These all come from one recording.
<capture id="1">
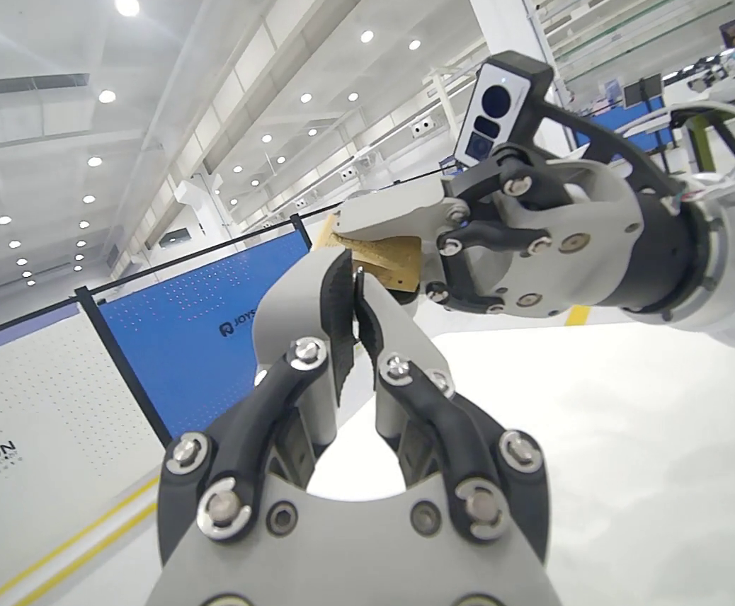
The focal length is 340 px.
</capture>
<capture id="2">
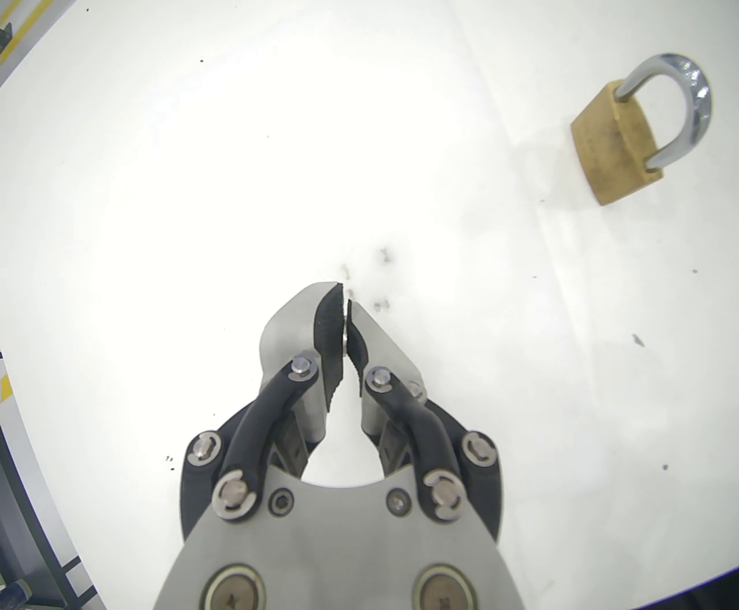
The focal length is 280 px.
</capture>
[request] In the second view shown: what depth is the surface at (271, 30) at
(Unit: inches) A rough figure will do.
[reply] ~6 inches
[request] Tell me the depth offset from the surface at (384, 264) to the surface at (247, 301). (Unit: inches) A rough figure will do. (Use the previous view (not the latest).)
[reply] ~79 inches
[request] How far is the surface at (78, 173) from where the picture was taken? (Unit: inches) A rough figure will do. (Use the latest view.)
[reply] ~8 inches
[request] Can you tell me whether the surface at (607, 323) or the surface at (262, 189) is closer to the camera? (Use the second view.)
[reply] the surface at (607, 323)
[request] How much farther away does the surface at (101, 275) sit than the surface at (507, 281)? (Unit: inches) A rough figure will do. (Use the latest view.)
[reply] ~2 inches
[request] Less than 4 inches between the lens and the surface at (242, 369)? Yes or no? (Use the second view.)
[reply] no
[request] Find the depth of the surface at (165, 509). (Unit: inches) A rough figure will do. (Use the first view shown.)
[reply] ~3 inches
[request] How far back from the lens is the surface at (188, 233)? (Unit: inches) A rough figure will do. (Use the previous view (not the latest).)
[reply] ~269 inches
